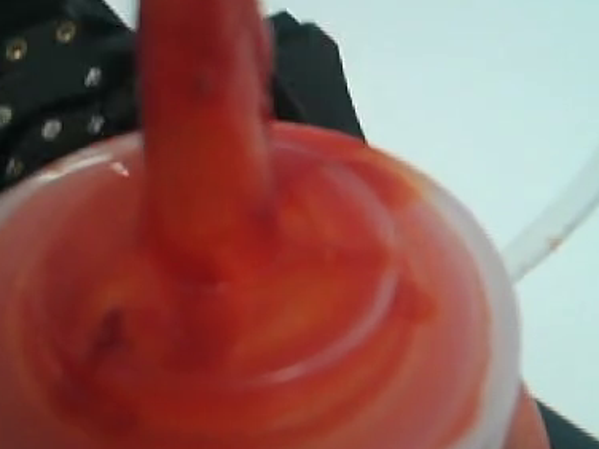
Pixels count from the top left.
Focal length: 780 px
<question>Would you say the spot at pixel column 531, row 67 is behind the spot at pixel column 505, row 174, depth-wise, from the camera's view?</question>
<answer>Yes.</answer>
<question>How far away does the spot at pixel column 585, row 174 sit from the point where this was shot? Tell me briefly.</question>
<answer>That's 373 millimeters.</answer>
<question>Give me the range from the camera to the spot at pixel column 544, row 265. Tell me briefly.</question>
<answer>That's 329 millimeters.</answer>
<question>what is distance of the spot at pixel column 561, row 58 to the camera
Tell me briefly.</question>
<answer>Maybe 455 millimeters.</answer>
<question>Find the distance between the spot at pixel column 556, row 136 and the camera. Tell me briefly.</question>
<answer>Roughly 398 millimeters.</answer>
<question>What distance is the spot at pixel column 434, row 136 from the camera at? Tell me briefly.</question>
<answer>Maybe 405 millimeters.</answer>
